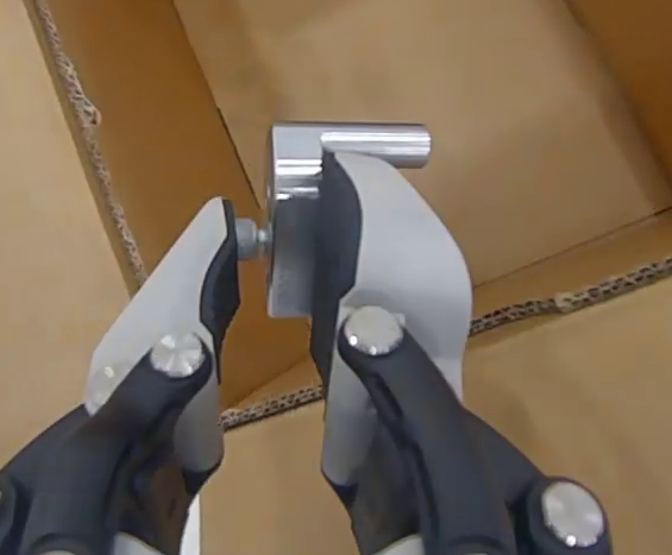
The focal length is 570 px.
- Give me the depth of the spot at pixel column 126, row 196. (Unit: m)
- 0.24 m
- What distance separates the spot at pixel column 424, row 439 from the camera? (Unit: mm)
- 77 mm
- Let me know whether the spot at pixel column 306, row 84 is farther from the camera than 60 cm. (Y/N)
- N
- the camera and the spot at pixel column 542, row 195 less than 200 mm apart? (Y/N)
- N
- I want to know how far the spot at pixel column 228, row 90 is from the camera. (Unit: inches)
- 15 in
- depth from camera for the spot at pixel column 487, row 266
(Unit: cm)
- 34 cm
